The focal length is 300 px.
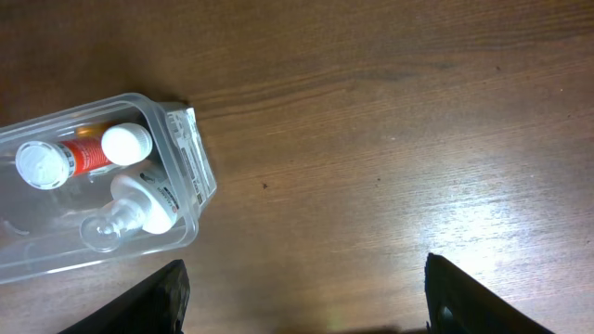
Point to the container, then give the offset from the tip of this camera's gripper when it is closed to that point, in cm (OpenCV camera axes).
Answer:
(193, 158), offset (-9.8, -4.2, 19.7)

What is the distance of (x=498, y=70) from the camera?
29.3cm

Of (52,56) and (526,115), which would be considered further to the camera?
(52,56)

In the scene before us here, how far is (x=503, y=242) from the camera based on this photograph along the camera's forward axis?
1.113 feet

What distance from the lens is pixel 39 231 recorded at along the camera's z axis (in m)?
0.38

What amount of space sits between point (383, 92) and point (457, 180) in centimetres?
12.6

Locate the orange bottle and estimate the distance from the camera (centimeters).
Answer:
[70,160], 20.5 centimeters

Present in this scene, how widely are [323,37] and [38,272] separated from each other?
15.42 inches

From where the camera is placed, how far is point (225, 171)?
13.48 inches

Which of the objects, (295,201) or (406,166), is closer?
(406,166)

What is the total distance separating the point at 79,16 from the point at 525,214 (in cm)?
52.4

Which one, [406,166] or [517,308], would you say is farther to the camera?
[517,308]

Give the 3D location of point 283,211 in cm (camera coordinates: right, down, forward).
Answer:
(-1.2, 5.2, 35.0)

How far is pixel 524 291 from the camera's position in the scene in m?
0.35

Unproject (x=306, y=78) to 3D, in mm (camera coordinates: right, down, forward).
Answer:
(13, -90, 309)

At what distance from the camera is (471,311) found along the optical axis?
6.9 cm

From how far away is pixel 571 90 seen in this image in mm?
293

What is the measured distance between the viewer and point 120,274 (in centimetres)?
39.2

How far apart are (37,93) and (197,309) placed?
1.057 ft
